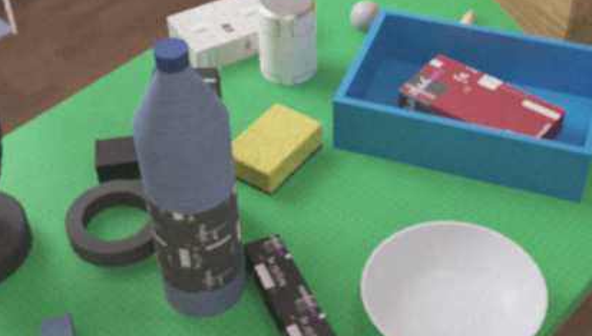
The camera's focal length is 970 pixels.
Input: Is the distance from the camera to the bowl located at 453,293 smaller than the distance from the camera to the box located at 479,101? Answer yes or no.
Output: yes
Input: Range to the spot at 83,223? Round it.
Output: Around 109 centimetres.
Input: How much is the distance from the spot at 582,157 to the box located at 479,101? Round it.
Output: Straight line: 17 centimetres.
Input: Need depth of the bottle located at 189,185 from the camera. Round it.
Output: Approximately 87 centimetres.
